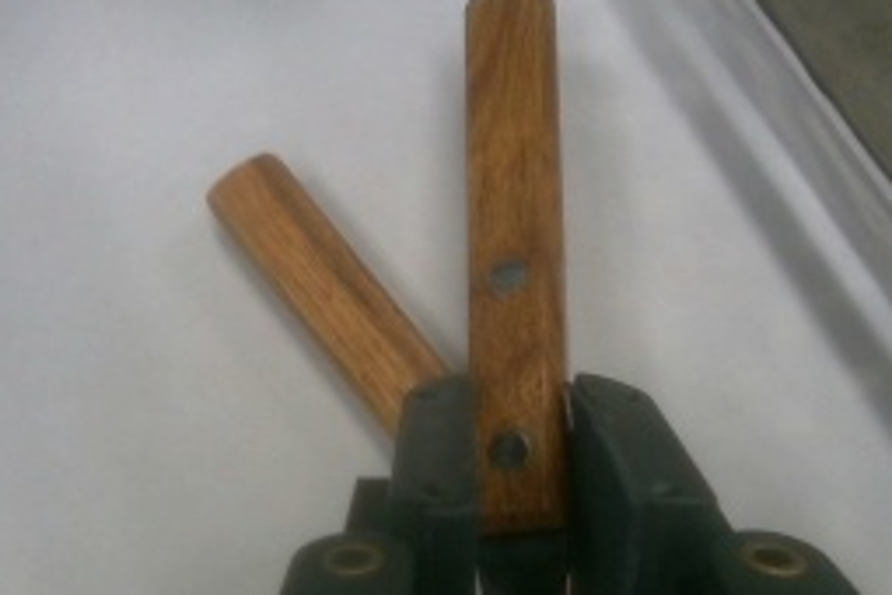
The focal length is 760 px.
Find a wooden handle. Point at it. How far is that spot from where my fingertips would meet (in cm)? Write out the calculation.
Where the fingertips would meet: at (513, 429), depth: about 11.2 cm
Wooden handle: at (267, 211), depth: about 13.7 cm
Ahead = object depth - fingertip depth = 13.7 - 11.2 = 2.5 cm
Right of the fingertips: about -4.2 cm
Down from the fingertips: about -3.8 cm
Total distance = sqrt(ahead^2 + right^2 + down^2) = sqrt(2.5^2 + (-4.2)^2 + (-3.8)^2) = 6.2 cm
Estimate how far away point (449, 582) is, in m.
0.071
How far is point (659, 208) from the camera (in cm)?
14.1
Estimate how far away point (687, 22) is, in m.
0.154
